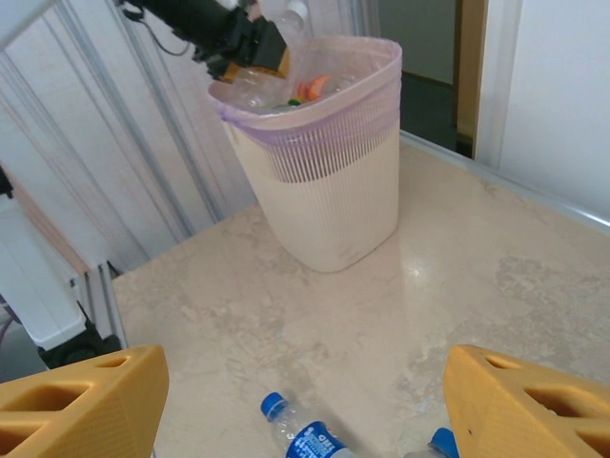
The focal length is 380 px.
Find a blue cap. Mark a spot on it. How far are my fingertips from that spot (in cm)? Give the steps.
Where the fingertips would meet: at (305, 362), depth ≈ 9.4 cm
Blue cap: at (274, 403), depth ≈ 45.0 cm
Forward = object depth − fingertip depth = 45.0 − 9.4 = 35.6 cm
Right of the fingertips ≈ -3.5 cm
Down from the fingertips ≈ 17.8 cm
Straight-line distance = √(forward² + right² + down²) = √(35.6² + (-3.5)² + 17.8²) = 40.0 cm
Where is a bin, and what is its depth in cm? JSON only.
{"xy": [318, 161], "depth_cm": 47.9}
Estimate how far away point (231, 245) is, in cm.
74.6
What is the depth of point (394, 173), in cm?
58.7
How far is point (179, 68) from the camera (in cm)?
69.6
